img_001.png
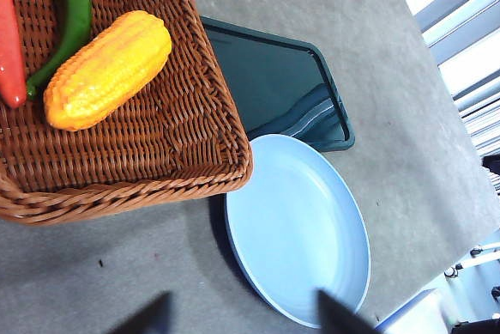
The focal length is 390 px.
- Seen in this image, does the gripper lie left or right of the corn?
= right
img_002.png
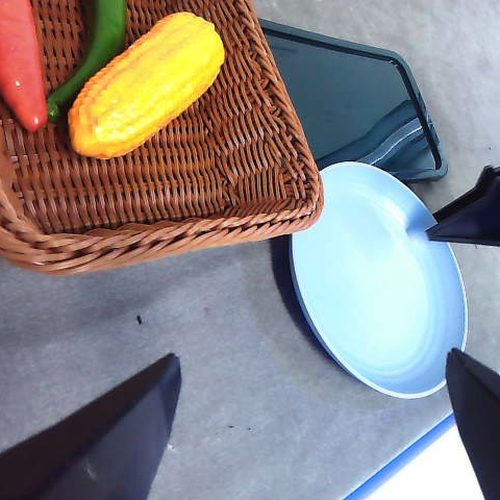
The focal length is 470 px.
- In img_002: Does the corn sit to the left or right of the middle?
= left
